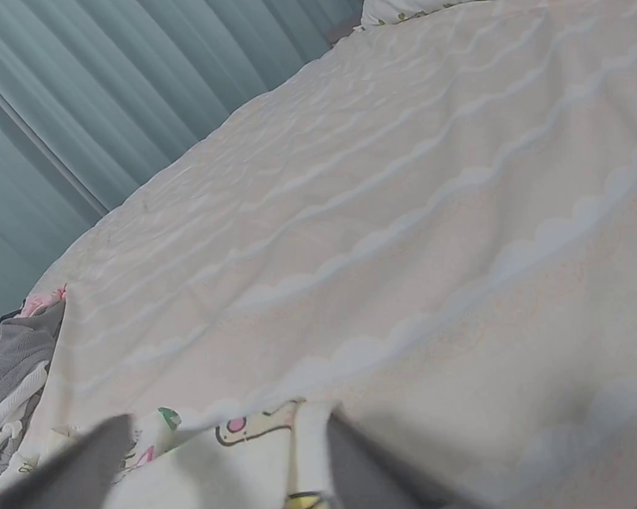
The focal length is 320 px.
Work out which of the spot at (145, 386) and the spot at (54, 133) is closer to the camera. spot at (145, 386)
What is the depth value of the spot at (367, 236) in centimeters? 21.8
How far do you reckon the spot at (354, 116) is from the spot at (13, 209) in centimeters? 170.9
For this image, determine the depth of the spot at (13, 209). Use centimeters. 108.6
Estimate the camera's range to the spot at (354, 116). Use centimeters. 39.6
